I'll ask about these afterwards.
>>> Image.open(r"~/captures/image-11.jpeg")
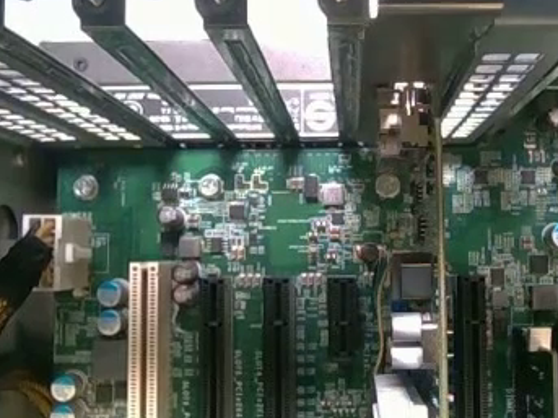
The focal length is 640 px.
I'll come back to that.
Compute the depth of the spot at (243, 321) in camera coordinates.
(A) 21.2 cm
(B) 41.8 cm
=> (A) 21.2 cm
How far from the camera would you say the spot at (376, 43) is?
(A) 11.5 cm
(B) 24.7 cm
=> (A) 11.5 cm
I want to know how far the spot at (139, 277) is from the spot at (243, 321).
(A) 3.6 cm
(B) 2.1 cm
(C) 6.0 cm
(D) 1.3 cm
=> (A) 3.6 cm
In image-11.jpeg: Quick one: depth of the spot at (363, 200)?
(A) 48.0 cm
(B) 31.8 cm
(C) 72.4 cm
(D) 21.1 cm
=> (D) 21.1 cm
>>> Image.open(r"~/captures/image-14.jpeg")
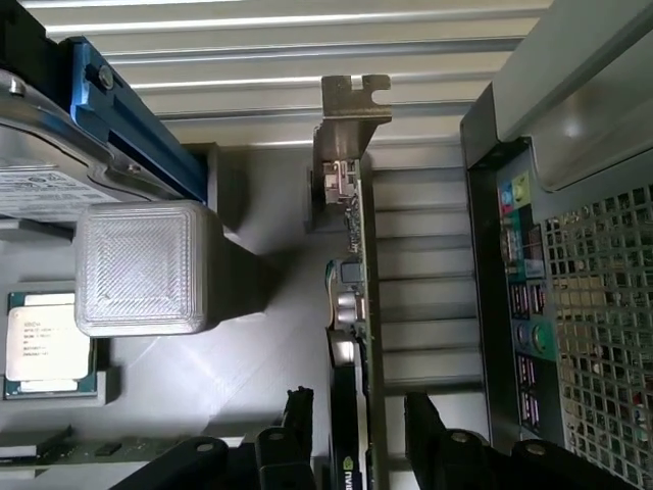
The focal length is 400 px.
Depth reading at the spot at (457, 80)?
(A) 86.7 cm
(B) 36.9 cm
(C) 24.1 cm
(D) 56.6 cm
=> (C) 24.1 cm
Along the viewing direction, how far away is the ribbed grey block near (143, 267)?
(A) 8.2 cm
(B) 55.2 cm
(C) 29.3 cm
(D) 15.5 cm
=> (A) 8.2 cm
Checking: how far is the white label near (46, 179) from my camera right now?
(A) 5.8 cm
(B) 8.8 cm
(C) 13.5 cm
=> (C) 13.5 cm
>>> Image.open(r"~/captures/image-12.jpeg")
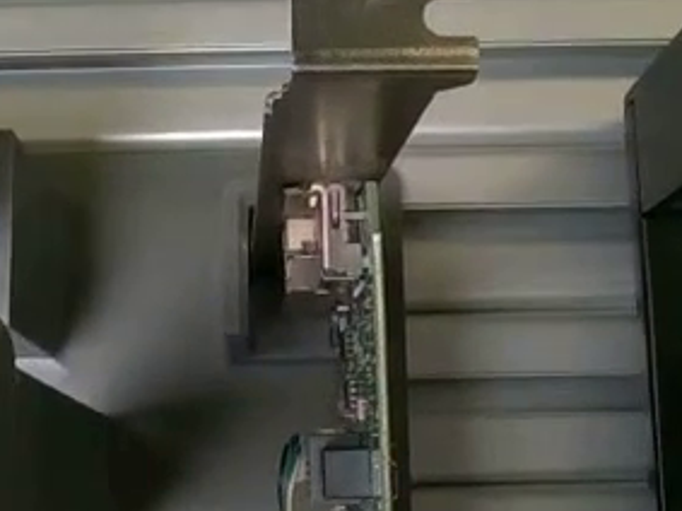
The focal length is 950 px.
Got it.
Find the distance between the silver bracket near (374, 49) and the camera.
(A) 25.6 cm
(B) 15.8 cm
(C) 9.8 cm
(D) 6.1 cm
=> (C) 9.8 cm
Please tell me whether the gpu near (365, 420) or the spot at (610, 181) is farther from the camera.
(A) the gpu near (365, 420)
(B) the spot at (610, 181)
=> (B) the spot at (610, 181)
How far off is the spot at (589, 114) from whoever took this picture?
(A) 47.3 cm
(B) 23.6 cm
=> (B) 23.6 cm
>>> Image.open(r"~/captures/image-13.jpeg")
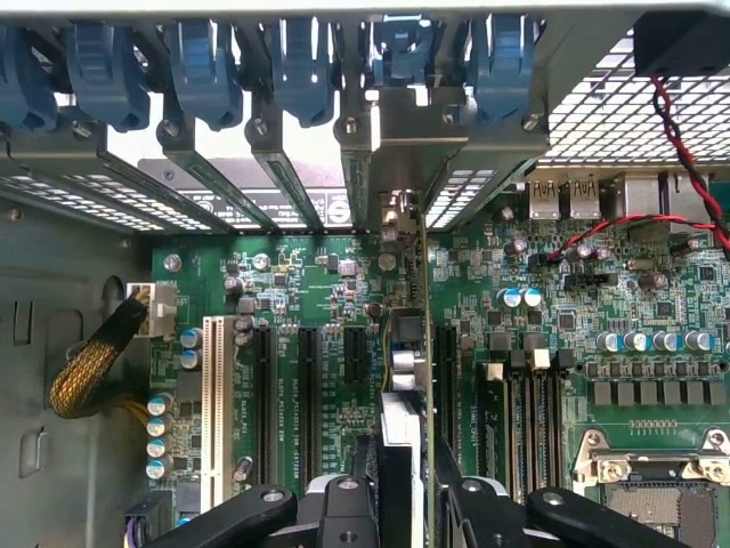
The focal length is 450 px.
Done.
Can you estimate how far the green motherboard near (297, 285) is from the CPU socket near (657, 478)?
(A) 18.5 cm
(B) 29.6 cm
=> (A) 18.5 cm
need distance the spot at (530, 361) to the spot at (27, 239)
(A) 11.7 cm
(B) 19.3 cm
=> (B) 19.3 cm
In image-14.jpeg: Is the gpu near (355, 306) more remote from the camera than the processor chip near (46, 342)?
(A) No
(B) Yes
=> (A) No
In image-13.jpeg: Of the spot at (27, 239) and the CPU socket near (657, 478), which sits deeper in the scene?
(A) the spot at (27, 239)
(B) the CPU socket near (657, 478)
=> (B) the CPU socket near (657, 478)
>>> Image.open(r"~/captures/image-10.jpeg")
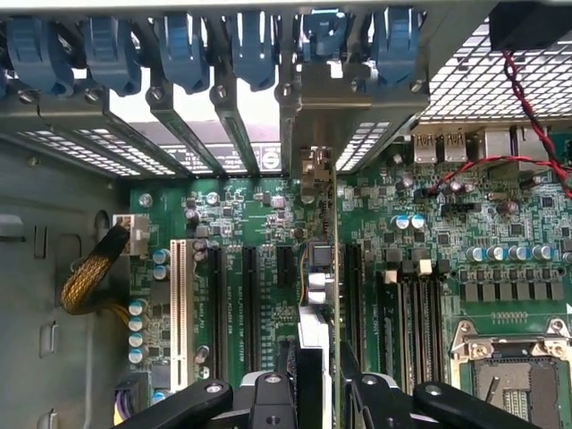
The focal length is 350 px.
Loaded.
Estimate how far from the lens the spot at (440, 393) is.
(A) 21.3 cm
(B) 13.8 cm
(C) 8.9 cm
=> (C) 8.9 cm
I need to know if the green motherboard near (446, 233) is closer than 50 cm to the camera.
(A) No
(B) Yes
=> (B) Yes
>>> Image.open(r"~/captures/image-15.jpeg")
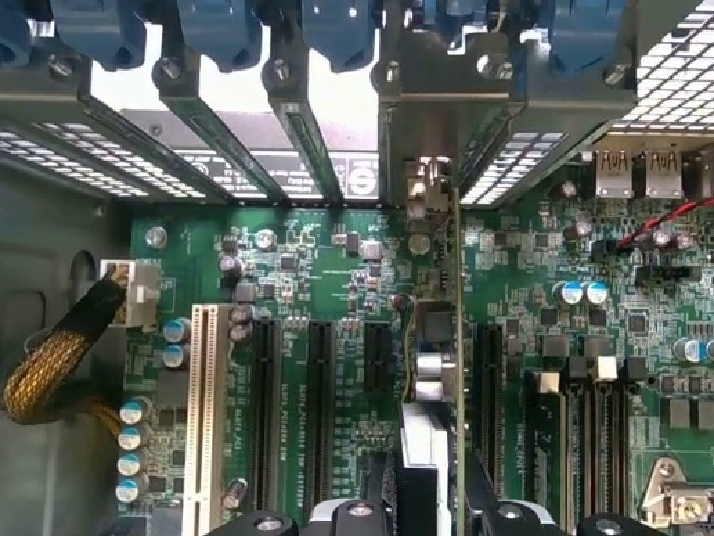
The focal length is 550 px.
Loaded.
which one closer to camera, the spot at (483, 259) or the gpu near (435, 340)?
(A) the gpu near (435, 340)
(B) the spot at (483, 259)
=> (A) the gpu near (435, 340)
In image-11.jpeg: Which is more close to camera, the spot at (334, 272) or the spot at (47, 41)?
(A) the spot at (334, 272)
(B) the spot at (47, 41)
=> (B) the spot at (47, 41)
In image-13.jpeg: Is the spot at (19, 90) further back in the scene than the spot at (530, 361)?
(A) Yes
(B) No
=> (B) No
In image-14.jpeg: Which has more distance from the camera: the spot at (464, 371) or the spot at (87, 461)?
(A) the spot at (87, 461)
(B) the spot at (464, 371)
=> (B) the spot at (464, 371)
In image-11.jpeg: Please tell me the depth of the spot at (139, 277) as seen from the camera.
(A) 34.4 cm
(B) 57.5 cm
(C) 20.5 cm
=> (C) 20.5 cm
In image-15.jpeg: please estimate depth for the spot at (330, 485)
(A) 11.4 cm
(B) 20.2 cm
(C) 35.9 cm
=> (B) 20.2 cm
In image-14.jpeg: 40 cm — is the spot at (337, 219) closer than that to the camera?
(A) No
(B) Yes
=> (B) Yes
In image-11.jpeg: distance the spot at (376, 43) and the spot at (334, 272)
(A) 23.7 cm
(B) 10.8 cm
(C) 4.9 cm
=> (B) 10.8 cm
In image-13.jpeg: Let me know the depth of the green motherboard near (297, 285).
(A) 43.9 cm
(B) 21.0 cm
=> (B) 21.0 cm
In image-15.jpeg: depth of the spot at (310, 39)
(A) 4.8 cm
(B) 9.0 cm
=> (B) 9.0 cm
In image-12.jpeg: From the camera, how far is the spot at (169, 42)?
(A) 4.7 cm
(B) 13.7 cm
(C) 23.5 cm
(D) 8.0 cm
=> (C) 23.5 cm
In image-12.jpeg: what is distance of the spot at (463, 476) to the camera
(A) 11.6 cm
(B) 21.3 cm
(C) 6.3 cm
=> (B) 21.3 cm
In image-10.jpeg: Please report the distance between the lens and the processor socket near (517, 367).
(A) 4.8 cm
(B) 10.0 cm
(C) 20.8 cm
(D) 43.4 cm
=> (C) 20.8 cm
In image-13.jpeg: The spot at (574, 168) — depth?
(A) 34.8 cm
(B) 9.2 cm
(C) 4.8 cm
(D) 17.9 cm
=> (D) 17.9 cm
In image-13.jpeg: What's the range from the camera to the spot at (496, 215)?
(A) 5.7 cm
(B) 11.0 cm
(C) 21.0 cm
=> (C) 21.0 cm
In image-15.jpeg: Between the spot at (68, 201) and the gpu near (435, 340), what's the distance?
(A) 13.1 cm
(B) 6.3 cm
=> (A) 13.1 cm
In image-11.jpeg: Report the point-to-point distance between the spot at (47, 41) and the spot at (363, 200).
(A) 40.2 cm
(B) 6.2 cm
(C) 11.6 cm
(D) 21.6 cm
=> (C) 11.6 cm
